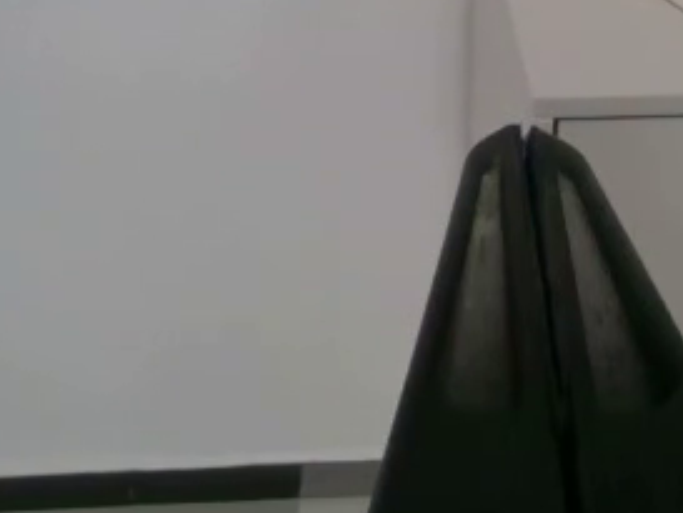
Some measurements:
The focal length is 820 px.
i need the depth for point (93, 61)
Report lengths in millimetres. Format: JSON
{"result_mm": 705}
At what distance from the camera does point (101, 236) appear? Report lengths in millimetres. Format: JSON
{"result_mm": 837}
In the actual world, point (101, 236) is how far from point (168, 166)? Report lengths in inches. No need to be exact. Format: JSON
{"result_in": 4}
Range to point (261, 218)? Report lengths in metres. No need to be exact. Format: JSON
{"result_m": 0.82}
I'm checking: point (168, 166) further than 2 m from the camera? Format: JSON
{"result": false}
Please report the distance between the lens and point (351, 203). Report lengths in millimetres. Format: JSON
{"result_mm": 803}
